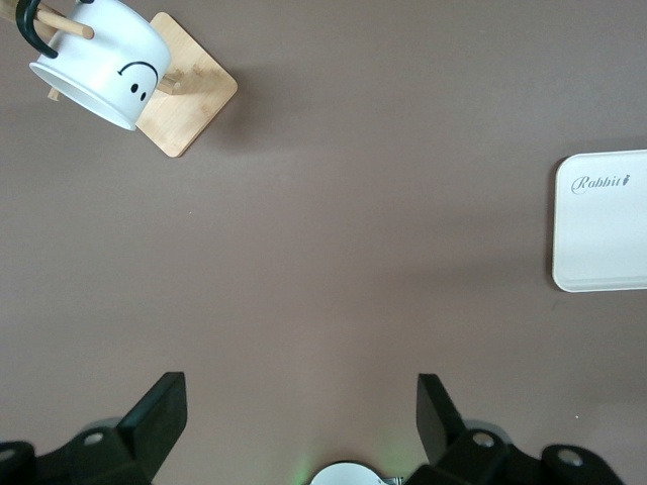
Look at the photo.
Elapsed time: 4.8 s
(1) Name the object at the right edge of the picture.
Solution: It is a white, rounded rectangular tray with the word "Rabbit" printed on it.
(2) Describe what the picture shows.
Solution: Seen from above, a brownish-grey surface holds a wooden stand with a white mug at the upper left and a white tray at the right, while two black gripper fingers and part of a round white object appear at the bottom.
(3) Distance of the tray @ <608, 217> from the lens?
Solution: Approx. 0.614 m
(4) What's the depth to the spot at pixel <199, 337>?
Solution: Approx. 0.687 m
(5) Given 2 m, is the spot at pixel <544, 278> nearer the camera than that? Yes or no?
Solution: Yes
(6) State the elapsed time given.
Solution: The elapsed time is 4.8 s.
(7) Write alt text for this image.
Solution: A white mug with a simple face hangs on a wooden stand, with a white tray across a plain brownish surface and black gripper fingers below.
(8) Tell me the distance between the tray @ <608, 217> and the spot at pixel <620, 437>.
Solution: Approx. 0.393 m
